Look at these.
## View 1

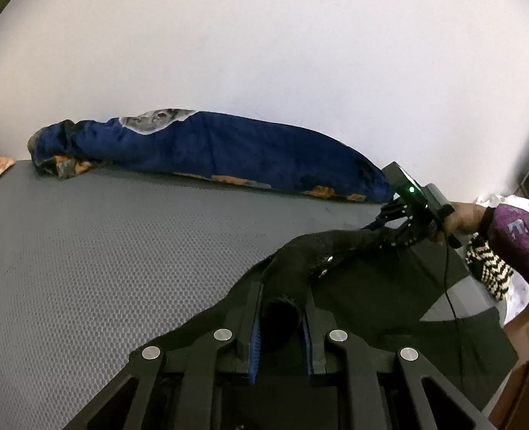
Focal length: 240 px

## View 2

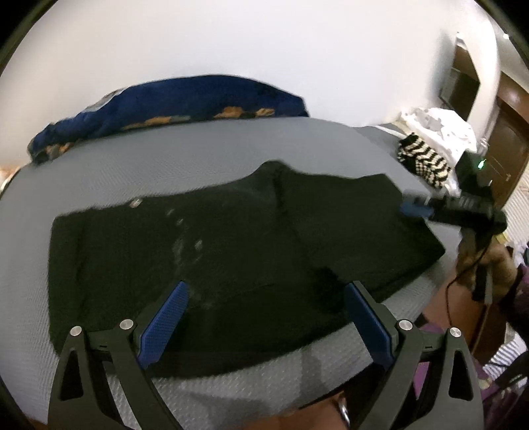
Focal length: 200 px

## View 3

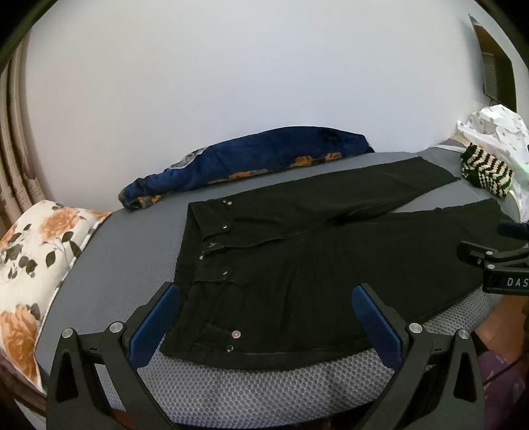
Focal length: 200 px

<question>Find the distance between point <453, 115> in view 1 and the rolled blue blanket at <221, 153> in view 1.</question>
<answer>0.681 m.</answer>
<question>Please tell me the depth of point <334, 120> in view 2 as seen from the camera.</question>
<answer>0.711 m.</answer>
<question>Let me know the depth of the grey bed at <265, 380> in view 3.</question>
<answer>0.155 m.</answer>
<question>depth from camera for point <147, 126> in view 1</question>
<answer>0.323 m.</answer>
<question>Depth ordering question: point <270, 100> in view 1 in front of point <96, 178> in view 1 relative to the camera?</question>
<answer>No.</answer>
